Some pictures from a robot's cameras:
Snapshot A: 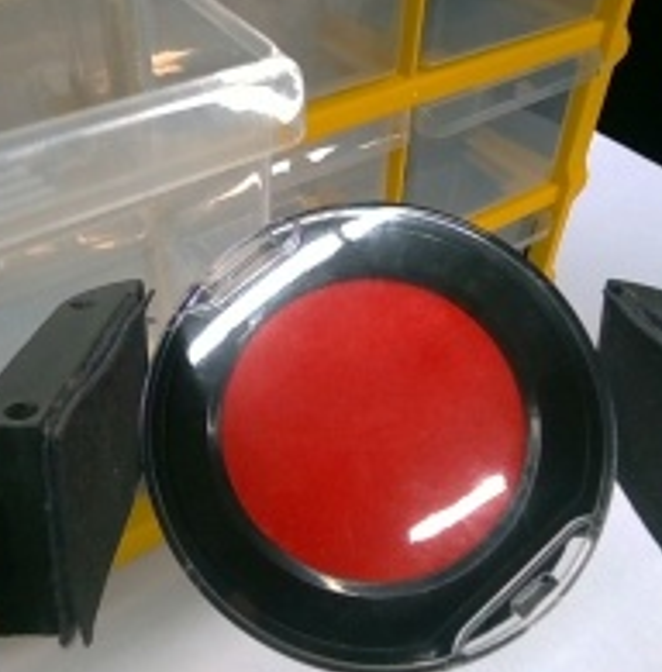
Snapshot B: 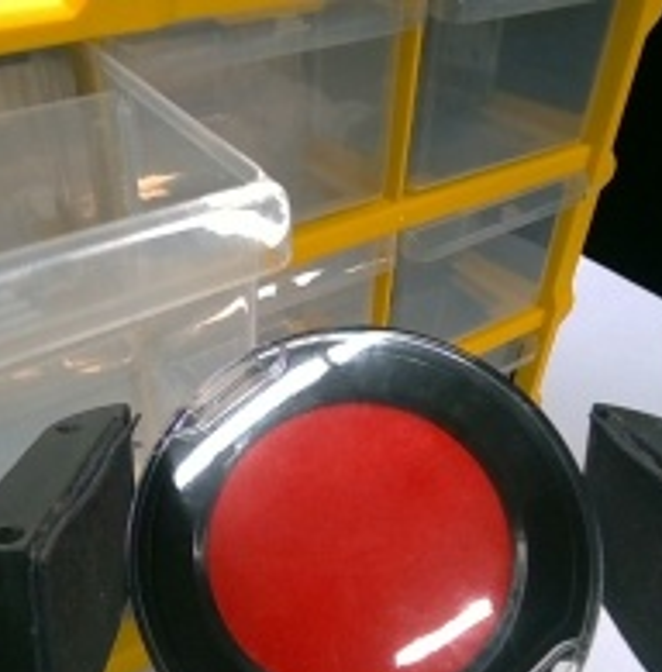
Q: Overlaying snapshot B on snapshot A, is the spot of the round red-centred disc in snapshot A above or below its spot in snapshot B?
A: above
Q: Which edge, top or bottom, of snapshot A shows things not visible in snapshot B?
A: bottom
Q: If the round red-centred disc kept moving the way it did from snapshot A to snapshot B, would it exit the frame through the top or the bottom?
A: the bottom
